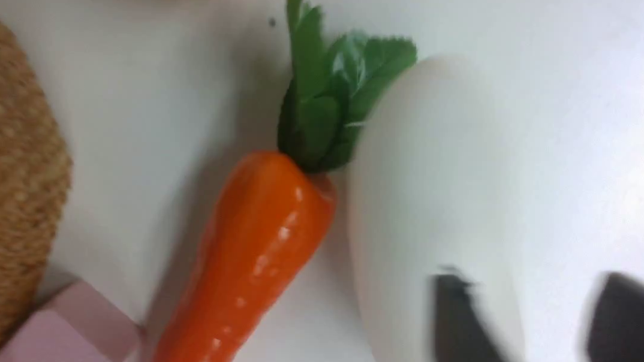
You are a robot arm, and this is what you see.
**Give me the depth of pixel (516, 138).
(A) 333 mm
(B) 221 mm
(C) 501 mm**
(B) 221 mm

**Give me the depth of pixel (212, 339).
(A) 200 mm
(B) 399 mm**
(A) 200 mm

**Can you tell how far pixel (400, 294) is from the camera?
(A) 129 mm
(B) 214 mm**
(B) 214 mm

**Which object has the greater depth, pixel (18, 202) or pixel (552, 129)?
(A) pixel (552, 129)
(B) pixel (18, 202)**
(A) pixel (552, 129)

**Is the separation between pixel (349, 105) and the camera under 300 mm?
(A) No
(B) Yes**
(B) Yes

